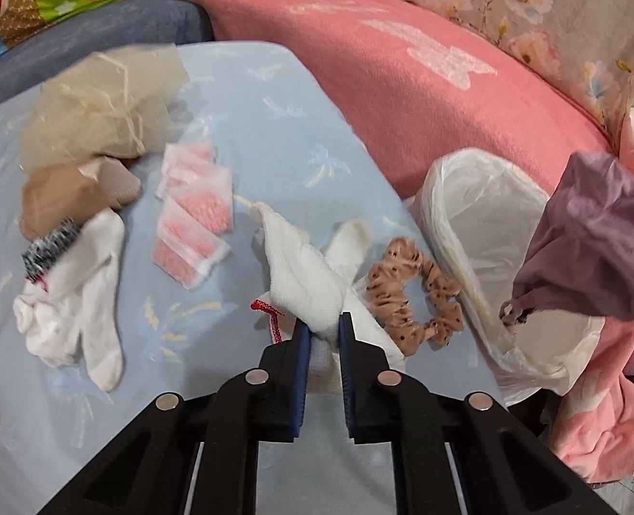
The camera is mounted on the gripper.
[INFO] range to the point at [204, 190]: 7 in
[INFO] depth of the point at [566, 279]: 5 in
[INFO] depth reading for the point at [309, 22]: 14 in
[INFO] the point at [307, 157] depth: 9 in
